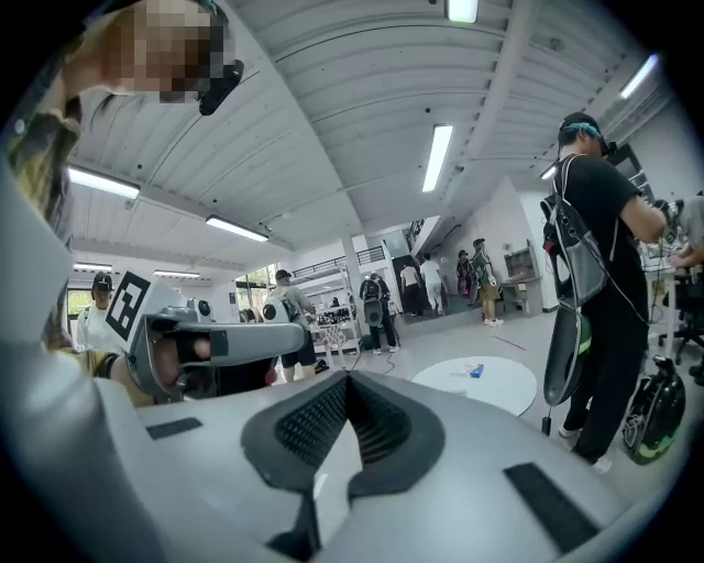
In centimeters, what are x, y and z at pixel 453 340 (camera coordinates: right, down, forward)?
(175.7, 90.4, 257.5)

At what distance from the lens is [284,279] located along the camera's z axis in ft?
6.618

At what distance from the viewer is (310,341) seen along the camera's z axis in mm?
2004

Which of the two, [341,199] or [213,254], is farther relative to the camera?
[213,254]

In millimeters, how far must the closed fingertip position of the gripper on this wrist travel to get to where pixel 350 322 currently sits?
3332

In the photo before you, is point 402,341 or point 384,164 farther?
point 402,341

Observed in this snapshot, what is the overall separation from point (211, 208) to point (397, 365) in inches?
141.91

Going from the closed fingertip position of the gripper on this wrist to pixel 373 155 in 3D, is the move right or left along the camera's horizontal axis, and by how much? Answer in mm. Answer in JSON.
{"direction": "right", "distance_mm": 280}

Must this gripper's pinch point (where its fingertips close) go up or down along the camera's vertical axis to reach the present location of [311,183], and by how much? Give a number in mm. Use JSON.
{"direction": "up", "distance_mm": 1572}

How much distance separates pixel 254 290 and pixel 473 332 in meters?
5.506

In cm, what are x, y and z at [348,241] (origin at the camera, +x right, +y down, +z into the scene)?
(-10.7, -109.8, 379.7)

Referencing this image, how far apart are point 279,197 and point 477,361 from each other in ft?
9.572

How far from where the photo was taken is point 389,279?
16.545 ft

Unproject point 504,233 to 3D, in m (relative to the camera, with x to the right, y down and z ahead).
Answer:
(3.277, -1.186, 2.770)

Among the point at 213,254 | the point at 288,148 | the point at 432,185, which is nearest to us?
the point at 288,148

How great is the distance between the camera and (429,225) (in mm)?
4344

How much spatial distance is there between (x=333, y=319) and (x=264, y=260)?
2.533 metres

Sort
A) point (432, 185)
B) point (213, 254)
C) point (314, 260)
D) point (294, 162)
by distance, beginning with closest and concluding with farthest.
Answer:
point (294, 162), point (432, 185), point (213, 254), point (314, 260)

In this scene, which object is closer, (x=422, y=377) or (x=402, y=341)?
(x=422, y=377)

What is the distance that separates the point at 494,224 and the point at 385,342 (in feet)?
11.860

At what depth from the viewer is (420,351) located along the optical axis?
2535 mm

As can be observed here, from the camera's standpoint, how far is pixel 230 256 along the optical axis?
3603 mm

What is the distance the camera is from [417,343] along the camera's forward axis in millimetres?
2952

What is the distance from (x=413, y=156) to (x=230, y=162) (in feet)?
7.675

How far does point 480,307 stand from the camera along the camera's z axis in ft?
10.240

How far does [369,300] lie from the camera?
2808 millimetres

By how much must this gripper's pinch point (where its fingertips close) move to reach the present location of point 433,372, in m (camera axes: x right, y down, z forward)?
(0.384, 0.336, 0.576)
